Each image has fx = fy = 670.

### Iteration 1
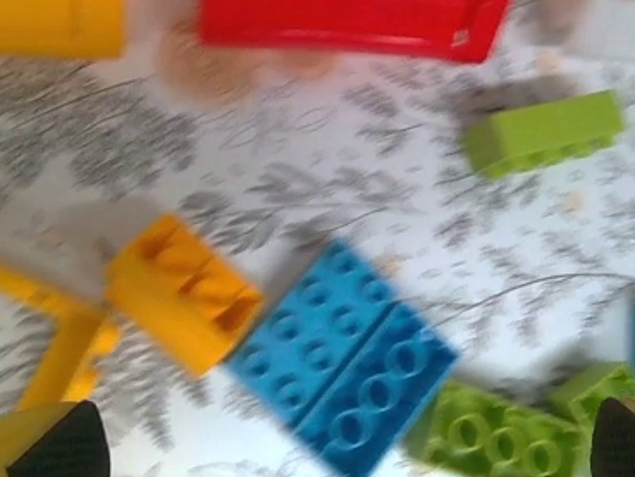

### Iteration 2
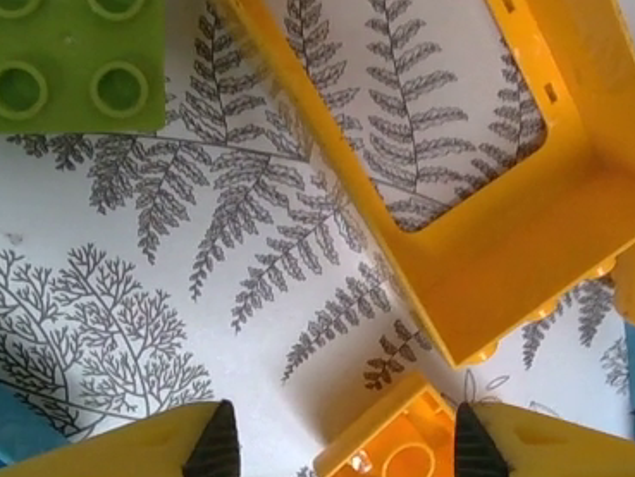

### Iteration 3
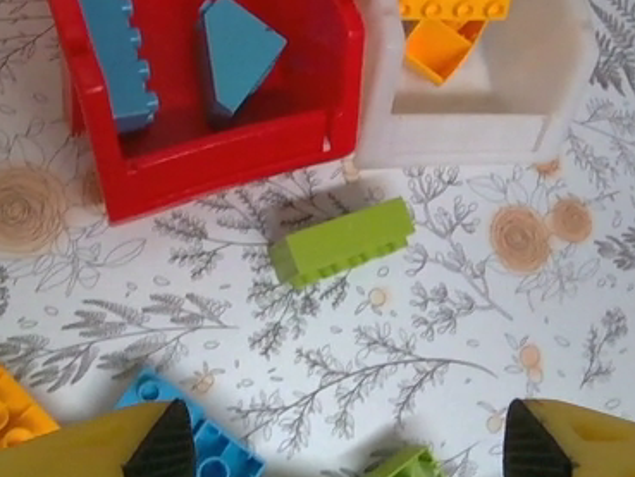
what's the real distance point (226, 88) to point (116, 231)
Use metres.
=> 0.082 m
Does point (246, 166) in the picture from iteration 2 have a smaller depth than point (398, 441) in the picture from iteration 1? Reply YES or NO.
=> YES
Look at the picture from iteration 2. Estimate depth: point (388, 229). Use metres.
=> 0.159 m
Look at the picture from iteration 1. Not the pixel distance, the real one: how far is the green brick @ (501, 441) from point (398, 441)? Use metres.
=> 0.039 m
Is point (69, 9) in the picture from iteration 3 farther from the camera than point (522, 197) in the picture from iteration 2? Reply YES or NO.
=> YES
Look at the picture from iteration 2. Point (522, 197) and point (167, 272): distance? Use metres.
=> 0.087 m
